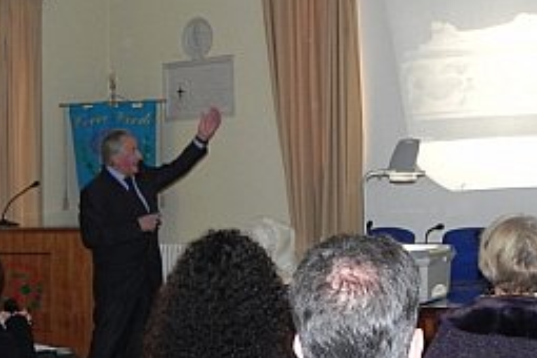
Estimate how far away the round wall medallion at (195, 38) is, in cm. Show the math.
Endpoints: (197, 16), (197, 60)
Actual size ~ 33.4 cm
Size in the image = 60 - 16 = 44 px
Focal length ~ 980 px
Depth = focal length * actual size / size in the image = 980 * 33.4 / 44 = 743.9 cm
